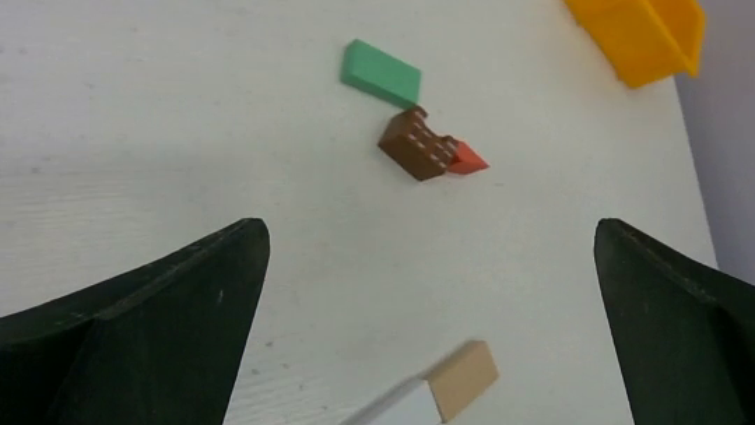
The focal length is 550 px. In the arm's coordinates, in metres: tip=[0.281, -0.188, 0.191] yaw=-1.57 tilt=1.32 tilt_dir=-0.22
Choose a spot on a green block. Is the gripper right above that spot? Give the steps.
Green block: pixel (380, 73)
Where the gripper would land: (194, 321)
Error right in the image ~ 0.091 m
Error up in the image ~ 0.178 m
Image right, in the arm's axes = (cos(yaw), sin(yaw)) = (cos(-1.57), sin(-1.57)) = (0.001, -1.000)
Image up, in the arm's axes = (-sin(yaw), cos(yaw)) = (1.000, 0.001)
Move = error right * image right + error up * image up = 0.091 * (0.001, -1.000) + 0.178 * (1.000, 0.001) = (0.178, -0.091) m
Target = tip + move = (0.281, -0.188) + (0.178, -0.091) = (0.459, -0.279) m
Length of the move = sqrt(0.178**2 + (-0.091)**2) = 0.200 m
Lined up (within 0.02 m)? 0.200 >= 0.02, so no
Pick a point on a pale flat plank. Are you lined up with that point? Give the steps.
Pale flat plank: pixel (420, 407)
Where the gripper would land: (194, 321)
Error right in the image ~ 0.150 m
Error up in the image ~ -0.043 m
Image right, in the arm's axes = (cos(yaw), sin(yaw)) = (cos(-1.57), sin(-1.57)) = (0.001, -1.000)
Image up, in the arm's axes = (-sin(yaw), cos(yaw)) = (1.000, 0.001)
Move = error right * image right + error up * image up = 0.150 * (0.001, -1.000) + (-0.043) * (1.000, 0.001) = (-0.043, -0.150) m
Target = tip + move = (0.281, -0.188) + (-0.043, -0.150) = (0.238, -0.338) m
Length of the move = sqrt((-0.043)**2 + (-0.150)**2) = 0.156 m
Lined up (within 0.02 m)? 0.156 >= 0.02, so no
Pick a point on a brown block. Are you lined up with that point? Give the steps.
Brown block: pixel (418, 144)
Where the gripper would land: (194, 321)
Error right in the image ~ 0.117 m
Error up in the image ~ 0.125 m
Image right, in the arm's axes = (cos(yaw), sin(yaw)) = (cos(-1.57), sin(-1.57)) = (0.001, -1.000)
Image up, in the arm's axes = (-sin(yaw), cos(yaw)) = (1.000, 0.001)
Move = error right * image right + error up * image up = 0.117 * (0.001, -1.000) + 0.125 * (1.000, 0.001) = (0.125, -0.117) m
Target = tip + move = (0.281, -0.188) + (0.125, -0.117) = (0.406, -0.305) m
Length of the move = sqrt(0.125**2 + (-0.117)**2) = 0.171 m
Lined up (within 0.02 m)? 0.171 >= 0.02, so no
